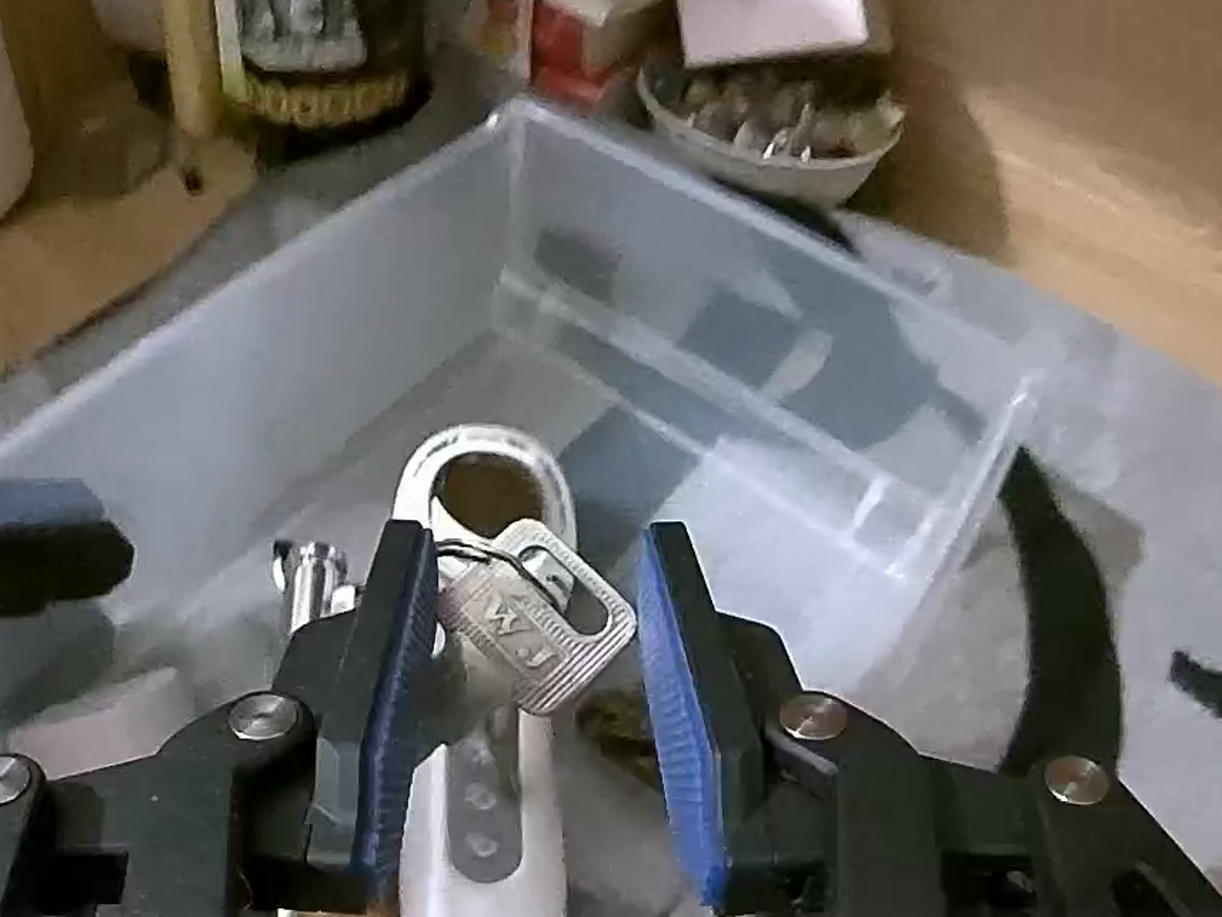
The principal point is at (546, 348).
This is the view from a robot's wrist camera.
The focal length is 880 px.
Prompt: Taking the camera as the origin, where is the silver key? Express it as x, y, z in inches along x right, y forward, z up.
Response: (-0.2, 4.6, -1.4)

